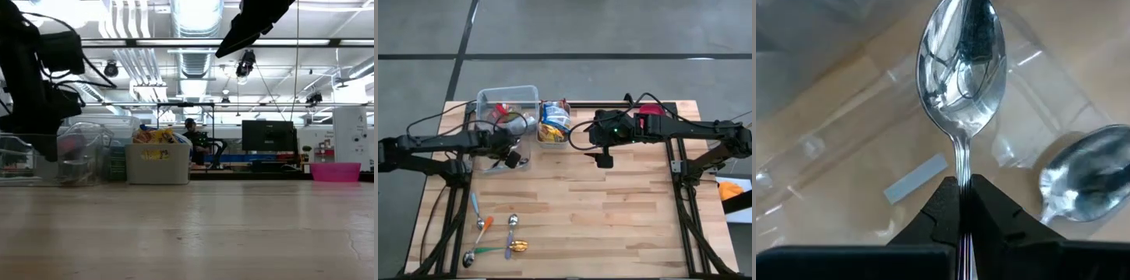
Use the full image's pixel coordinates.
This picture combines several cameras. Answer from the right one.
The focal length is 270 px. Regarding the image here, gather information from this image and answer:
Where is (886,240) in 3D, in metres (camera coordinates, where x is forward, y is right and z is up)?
(0.150, -0.032, -0.056)

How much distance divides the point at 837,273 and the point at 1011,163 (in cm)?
12.8

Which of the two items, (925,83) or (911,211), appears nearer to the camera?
(925,83)

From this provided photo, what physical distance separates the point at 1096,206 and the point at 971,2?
0.116 metres

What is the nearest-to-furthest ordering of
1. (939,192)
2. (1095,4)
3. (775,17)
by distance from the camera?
(939,192) < (775,17) < (1095,4)

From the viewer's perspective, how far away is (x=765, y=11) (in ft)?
0.351

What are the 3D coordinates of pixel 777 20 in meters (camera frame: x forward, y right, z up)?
(0.113, -0.072, 0.052)

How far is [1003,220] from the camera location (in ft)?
0.225

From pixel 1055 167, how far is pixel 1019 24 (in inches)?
3.34

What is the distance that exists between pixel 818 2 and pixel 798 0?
1.0 cm

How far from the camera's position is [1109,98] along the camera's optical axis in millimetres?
160

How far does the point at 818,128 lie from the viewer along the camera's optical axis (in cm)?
15.1

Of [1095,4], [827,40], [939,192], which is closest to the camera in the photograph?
[939,192]

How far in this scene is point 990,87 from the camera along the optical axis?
11.2cm

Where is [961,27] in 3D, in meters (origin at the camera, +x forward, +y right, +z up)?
(0.108, 0.007, 0.045)

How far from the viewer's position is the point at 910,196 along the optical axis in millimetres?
151

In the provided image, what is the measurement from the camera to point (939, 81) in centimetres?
11.4

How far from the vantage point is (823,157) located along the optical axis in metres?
0.150

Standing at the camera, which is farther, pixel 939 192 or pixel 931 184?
pixel 931 184

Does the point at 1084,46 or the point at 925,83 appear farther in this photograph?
the point at 1084,46

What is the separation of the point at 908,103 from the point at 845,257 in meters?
0.124

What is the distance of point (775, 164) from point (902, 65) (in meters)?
0.091

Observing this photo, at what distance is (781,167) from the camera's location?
0.149 meters
